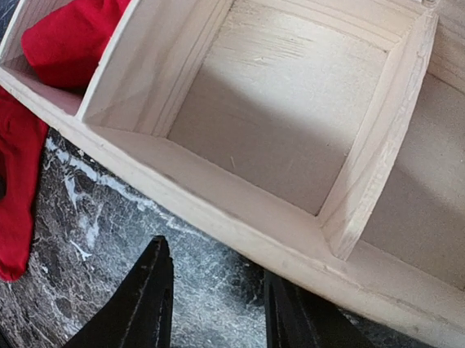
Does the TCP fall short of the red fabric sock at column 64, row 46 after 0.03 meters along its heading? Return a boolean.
true
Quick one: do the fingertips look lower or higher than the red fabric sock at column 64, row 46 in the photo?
lower
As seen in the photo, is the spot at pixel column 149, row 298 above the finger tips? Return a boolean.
false
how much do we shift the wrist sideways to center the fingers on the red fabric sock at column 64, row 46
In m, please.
left 0.063 meters
